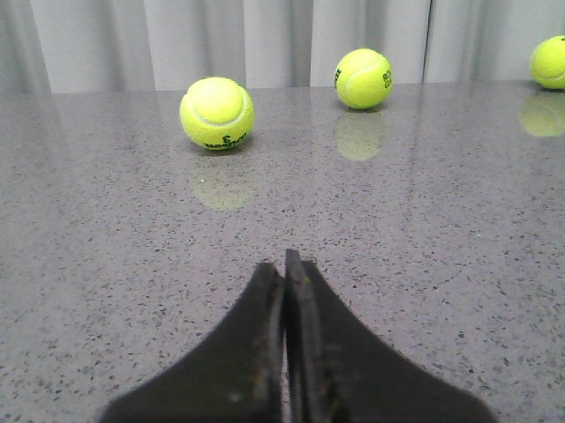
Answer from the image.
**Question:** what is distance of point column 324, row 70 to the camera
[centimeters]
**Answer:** Roughly 62.5 centimeters.

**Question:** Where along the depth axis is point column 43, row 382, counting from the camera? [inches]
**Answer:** Roughly 7.2 inches.

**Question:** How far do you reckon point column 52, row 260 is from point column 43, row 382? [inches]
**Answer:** Roughly 3.8 inches.

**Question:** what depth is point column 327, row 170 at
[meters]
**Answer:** Roughly 0.363 meters.

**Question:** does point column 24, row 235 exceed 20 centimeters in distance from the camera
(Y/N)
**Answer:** Y.

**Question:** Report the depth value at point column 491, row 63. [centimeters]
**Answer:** Roughly 62.9 centimeters.

